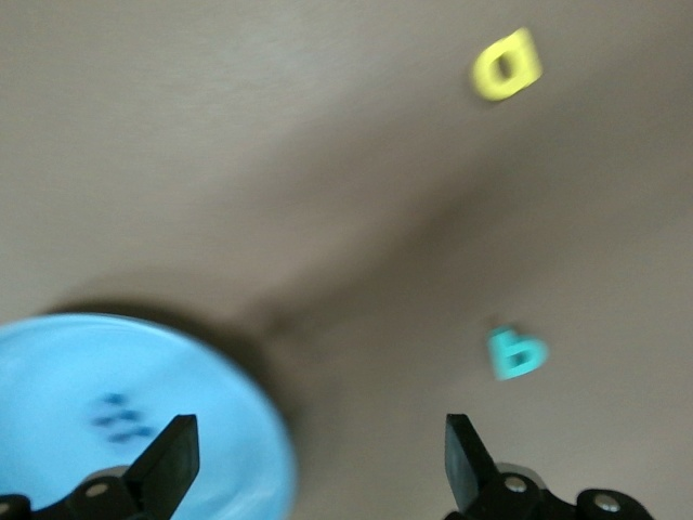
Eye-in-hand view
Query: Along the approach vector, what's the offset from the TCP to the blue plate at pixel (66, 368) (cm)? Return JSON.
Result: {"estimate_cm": 6.8}
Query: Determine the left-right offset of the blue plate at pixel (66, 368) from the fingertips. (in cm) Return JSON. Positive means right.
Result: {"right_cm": -14.8}
